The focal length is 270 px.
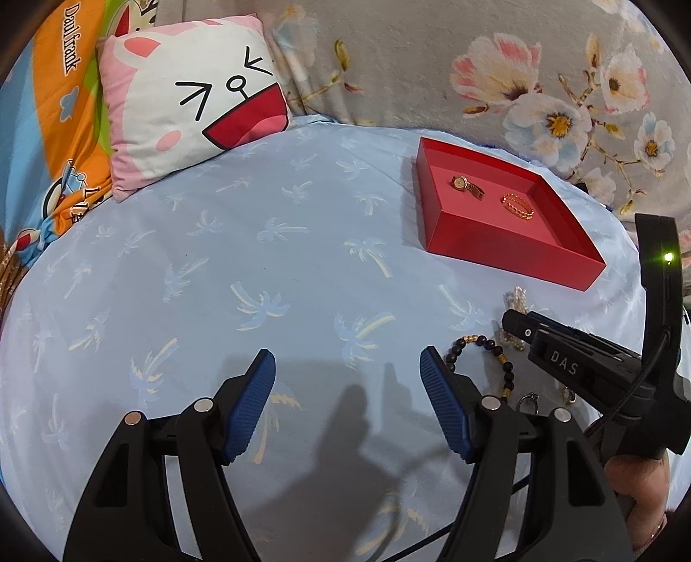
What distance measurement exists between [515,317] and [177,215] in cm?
35.5

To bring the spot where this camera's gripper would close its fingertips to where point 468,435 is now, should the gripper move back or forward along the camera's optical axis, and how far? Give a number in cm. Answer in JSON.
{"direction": "back", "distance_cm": 6.8}

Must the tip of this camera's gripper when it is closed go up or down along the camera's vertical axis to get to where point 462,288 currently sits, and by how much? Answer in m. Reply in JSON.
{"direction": "up", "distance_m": 0.027}

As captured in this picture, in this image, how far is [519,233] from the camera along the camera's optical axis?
0.211 metres

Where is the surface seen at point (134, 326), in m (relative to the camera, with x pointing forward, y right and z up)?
(0.159, -0.168, -0.036)

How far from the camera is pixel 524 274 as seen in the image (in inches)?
9.61

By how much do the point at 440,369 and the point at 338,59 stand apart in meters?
0.563

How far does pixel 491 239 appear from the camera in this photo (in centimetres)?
22.3

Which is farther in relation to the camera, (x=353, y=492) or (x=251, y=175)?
(x=251, y=175)

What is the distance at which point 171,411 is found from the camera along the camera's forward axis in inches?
4.94

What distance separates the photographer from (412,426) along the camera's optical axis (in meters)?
0.139

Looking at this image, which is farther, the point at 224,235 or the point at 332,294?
the point at 224,235

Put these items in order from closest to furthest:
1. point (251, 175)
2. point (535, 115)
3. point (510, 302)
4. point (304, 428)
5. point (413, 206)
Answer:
1. point (304, 428)
2. point (510, 302)
3. point (413, 206)
4. point (251, 175)
5. point (535, 115)

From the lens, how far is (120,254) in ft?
0.687

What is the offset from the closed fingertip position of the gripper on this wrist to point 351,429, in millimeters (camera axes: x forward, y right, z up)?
(6, 3, -51)

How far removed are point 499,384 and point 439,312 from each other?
0.075m

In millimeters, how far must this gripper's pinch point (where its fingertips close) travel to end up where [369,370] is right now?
43

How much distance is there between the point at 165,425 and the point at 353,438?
10.3 centimetres

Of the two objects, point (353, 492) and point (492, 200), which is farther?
point (492, 200)

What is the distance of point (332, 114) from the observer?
504 millimetres

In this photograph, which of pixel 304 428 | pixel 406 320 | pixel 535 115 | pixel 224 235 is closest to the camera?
pixel 304 428

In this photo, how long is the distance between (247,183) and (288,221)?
0.353ft

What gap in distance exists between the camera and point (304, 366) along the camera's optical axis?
161mm

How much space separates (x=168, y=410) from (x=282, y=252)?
160 millimetres

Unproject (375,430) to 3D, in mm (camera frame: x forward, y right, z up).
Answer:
(137, 17, -87)

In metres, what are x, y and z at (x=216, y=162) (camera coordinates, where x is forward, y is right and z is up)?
(0.362, -0.208, 0.190)

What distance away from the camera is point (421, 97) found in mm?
431
